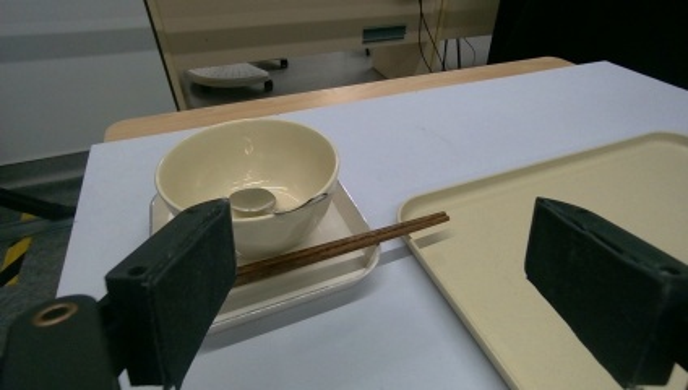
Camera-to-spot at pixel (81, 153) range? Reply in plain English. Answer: About 131.4 centimeters.
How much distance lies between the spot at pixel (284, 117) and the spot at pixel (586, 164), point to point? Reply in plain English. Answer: Approximately 33.6 centimeters.
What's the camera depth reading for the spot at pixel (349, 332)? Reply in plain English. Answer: I'd estimate 21.7 centimeters.
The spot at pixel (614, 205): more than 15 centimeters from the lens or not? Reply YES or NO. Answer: YES
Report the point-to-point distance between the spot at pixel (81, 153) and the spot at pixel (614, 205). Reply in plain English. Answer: The distance is about 159.5 centimeters.
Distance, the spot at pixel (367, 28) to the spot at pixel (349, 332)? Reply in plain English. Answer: Close to 149.7 centimeters.
